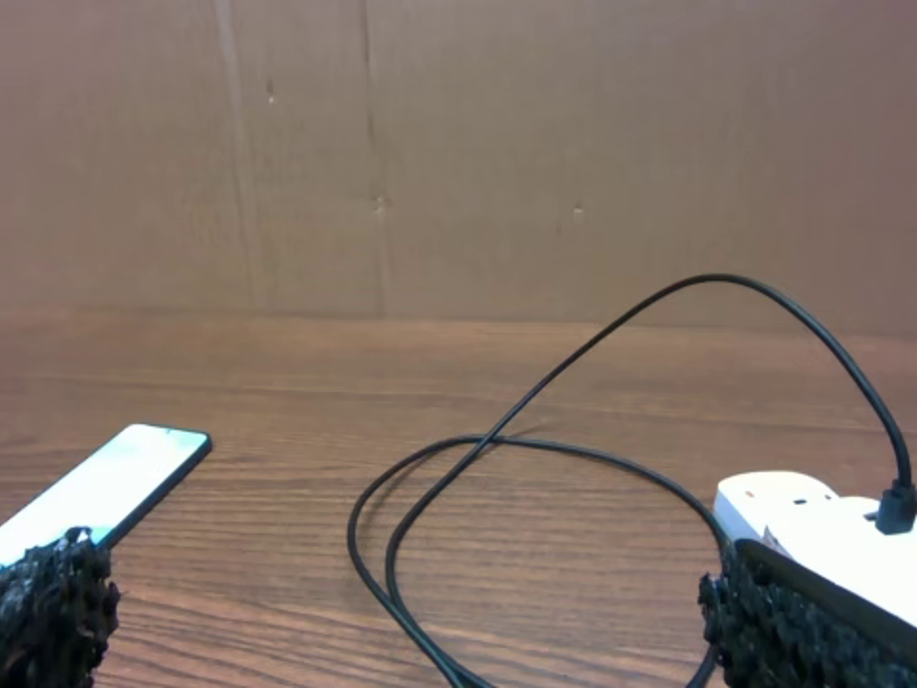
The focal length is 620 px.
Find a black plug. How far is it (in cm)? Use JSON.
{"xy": [898, 499], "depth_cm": 26.2}
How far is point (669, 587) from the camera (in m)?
0.320
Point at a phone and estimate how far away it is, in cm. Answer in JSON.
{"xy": [102, 497], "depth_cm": 39.4}
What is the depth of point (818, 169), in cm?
53.1
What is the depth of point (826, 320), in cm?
58.0
